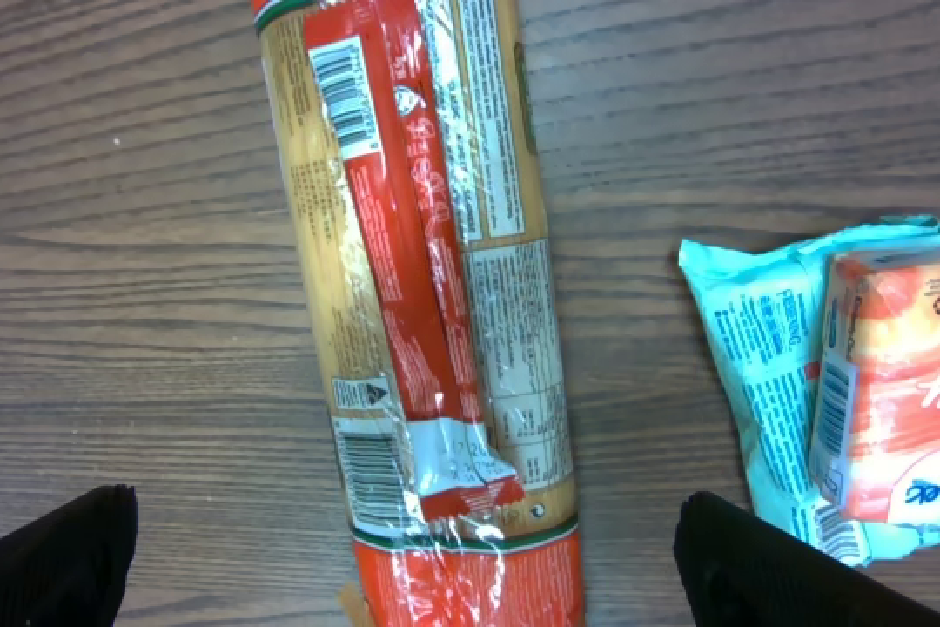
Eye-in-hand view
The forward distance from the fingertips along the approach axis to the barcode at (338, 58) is 10 centimeters.
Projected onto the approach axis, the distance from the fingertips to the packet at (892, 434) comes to 5 centimeters.
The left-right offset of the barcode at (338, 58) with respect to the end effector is 2 centimeters to the left.
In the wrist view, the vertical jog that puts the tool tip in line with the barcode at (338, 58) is 7 centimeters up.
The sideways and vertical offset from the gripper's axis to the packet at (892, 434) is 13 centimeters to the right and 2 centimeters down.
